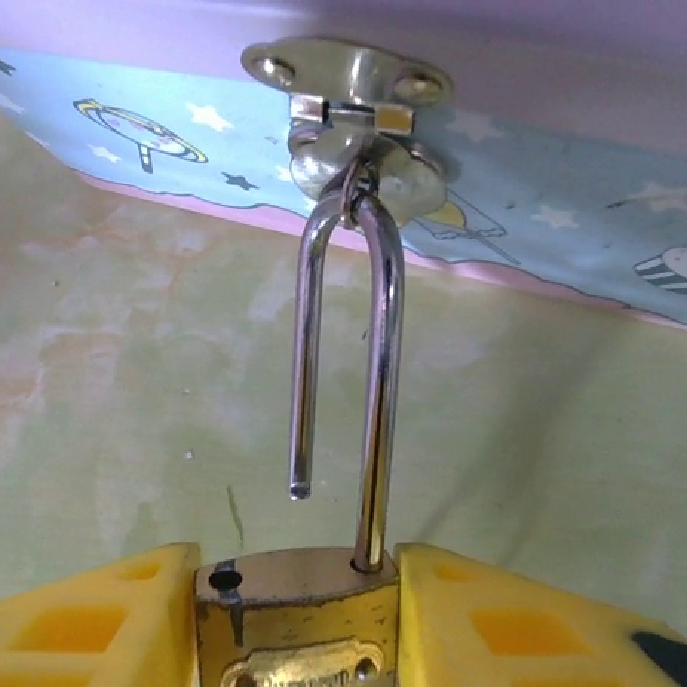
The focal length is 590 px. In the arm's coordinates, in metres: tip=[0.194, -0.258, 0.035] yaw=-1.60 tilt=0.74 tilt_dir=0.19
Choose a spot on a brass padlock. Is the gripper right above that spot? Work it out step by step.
Brass padlock: pixel (297, 623)
Where the gripper would land: (296, 537)
Error right in the image: about 0.004 m
Error up in the image: about -0.009 m
Image right, in the arm's axes = (cos(yaw), sin(yaw)) = (cos(-1.60), sin(-1.60)) = (-0.029, -1.000)
Image up, in the arm's axes = (-sin(yaw), cos(yaw)) = (1.000, -0.029)
Move = error right * image right + error up * image up = 0.004 * (-0.029, -1.000) + (-0.009) * (1.000, -0.029) = (-0.009, -0.004) m
Goal = tip + move = (0.194, -0.258) + (-0.009, -0.004) = (0.185, -0.262) m
Length of the move = sqrt((-0.009)^2 + (-0.004)^2) = 0.010 m
Lined up (within 0.02 m)? 0.010 < 0.02, so yes
